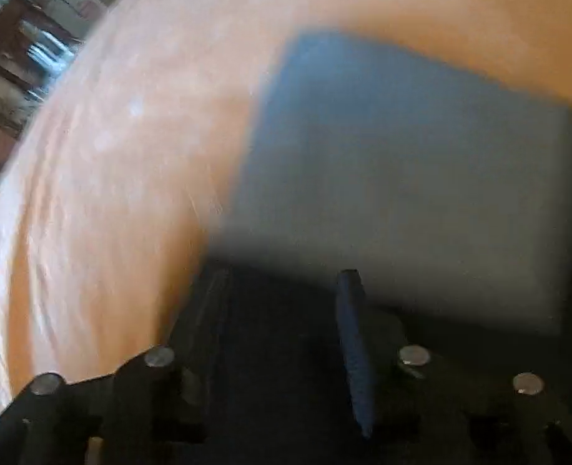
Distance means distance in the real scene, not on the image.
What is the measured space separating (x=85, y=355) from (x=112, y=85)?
384 mm

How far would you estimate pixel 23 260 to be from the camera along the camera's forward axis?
385 millimetres

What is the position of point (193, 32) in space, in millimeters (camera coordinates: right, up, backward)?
(-106, 227, -385)

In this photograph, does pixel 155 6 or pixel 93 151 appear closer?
pixel 93 151

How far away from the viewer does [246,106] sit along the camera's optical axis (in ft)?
0.852

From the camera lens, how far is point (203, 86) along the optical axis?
312 mm

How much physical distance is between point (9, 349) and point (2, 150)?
119.5 centimetres

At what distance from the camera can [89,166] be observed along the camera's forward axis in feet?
1.254

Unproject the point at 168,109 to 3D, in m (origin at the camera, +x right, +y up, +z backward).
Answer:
(-0.111, 0.114, -0.332)

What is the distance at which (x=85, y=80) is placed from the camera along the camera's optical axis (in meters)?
0.575

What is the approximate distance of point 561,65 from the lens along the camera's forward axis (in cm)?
13.7

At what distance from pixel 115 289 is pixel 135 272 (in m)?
0.023

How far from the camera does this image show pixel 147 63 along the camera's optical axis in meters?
0.423

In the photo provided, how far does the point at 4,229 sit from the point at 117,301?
1.357ft

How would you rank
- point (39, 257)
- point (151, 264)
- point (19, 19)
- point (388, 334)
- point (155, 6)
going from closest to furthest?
point (388, 334), point (151, 264), point (39, 257), point (155, 6), point (19, 19)

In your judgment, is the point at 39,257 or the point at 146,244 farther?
the point at 39,257

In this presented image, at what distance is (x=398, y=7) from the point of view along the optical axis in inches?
8.41

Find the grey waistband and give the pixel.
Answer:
(413, 181)
